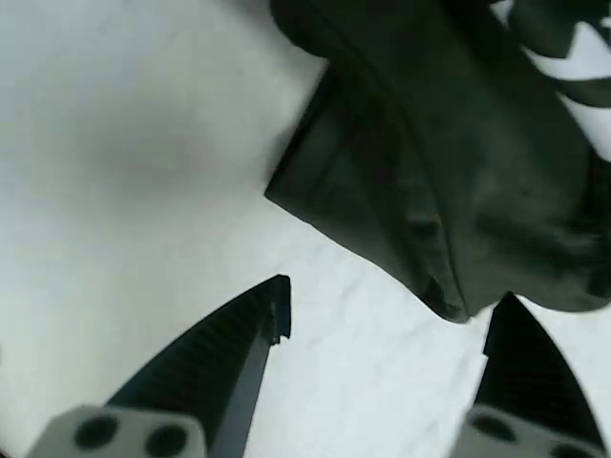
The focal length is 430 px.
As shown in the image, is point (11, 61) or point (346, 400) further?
point (346, 400)

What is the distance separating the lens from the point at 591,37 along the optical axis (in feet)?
0.445

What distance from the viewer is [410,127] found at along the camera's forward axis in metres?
0.145

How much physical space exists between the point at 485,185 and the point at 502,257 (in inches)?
1.16

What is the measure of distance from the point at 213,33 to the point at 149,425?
115 millimetres

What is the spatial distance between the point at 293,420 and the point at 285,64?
151mm

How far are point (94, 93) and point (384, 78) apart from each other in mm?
96

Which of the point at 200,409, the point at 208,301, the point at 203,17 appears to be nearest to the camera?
the point at 200,409

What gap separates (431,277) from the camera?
16.7 cm

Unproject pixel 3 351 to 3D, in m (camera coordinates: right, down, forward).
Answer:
(-0.133, 0.052, 0.183)

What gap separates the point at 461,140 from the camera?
14.8 cm

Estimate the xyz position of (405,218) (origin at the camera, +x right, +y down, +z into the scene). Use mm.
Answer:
(33, -4, 158)

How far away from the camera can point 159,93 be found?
0.144m

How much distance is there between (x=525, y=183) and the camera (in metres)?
0.155

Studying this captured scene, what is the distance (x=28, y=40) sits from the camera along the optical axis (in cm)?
13.9

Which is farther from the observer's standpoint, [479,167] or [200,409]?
[479,167]

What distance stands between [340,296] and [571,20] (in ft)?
0.399

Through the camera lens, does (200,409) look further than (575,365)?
No

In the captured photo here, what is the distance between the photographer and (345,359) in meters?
0.184

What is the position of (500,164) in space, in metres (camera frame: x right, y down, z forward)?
(0.065, -0.023, 0.152)

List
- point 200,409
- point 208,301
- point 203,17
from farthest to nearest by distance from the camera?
point 208,301
point 203,17
point 200,409

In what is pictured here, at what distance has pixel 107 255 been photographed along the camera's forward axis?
166 millimetres

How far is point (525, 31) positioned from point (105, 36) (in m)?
0.133
